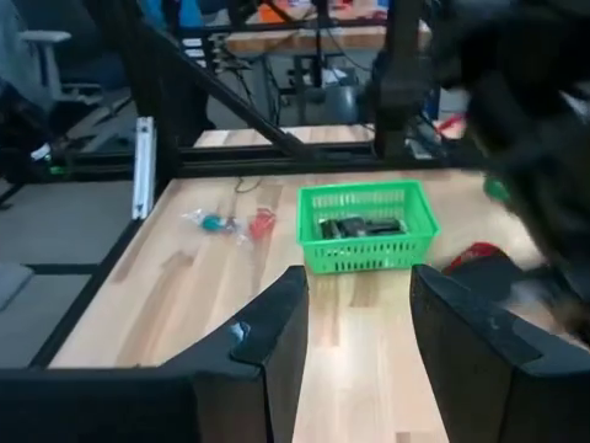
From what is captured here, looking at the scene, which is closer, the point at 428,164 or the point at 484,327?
the point at 484,327

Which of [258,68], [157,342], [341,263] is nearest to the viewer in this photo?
[157,342]

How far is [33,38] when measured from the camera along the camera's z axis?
2.301 m

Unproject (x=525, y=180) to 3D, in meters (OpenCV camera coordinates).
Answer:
(0.117, -0.021, 0.193)

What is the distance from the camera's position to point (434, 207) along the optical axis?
1.757 ft

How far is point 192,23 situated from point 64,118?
5.256 feet

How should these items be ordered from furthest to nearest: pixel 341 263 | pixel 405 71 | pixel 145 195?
pixel 145 195 → pixel 405 71 → pixel 341 263

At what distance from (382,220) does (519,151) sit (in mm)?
311

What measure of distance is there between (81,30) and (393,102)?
252.4 centimetres

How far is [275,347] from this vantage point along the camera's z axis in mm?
64

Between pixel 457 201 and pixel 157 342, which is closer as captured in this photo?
pixel 157 342

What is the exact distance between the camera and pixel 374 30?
1.463 m

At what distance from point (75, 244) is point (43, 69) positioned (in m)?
1.132

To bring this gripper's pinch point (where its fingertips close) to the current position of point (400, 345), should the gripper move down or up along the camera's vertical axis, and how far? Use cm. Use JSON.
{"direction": "down", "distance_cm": 9.8}

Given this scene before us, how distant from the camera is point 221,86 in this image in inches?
22.80

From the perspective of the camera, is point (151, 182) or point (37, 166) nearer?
point (151, 182)

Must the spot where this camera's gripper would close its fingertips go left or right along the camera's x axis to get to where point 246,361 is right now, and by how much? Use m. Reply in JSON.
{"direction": "left", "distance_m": 0.027}

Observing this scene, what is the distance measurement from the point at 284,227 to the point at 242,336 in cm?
46.8

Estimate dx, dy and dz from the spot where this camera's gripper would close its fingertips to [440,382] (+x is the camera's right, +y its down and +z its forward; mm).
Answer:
(11, 17, -24)

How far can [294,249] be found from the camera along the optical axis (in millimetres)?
495

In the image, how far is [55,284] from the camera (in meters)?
1.747

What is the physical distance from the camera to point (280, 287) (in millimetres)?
90

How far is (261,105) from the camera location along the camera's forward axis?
1700mm

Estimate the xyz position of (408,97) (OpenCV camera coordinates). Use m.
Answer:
(0.156, -0.169, 0.535)

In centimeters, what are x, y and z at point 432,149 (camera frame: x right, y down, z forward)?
(21.7, -11.4, 61.4)

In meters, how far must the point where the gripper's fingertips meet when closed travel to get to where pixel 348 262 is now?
0.332

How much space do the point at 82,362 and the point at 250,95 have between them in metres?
1.474
